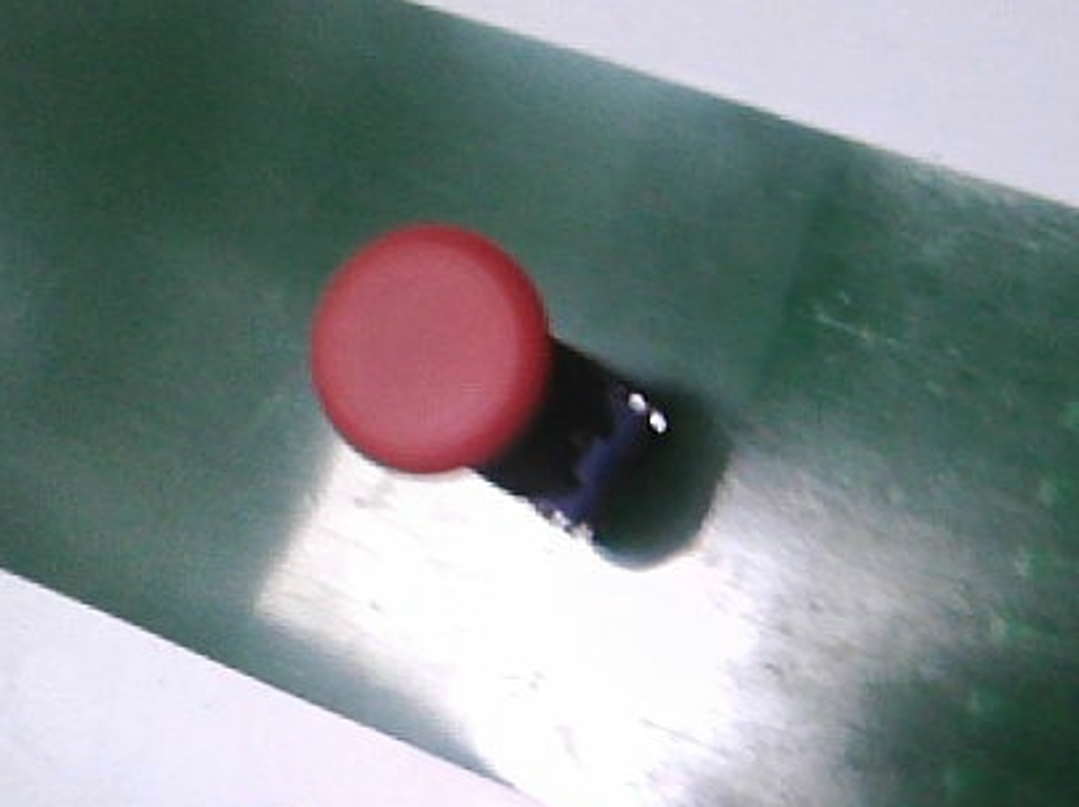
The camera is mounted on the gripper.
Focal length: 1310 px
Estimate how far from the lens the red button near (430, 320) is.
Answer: 7.2 in
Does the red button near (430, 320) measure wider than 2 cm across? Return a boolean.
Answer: true
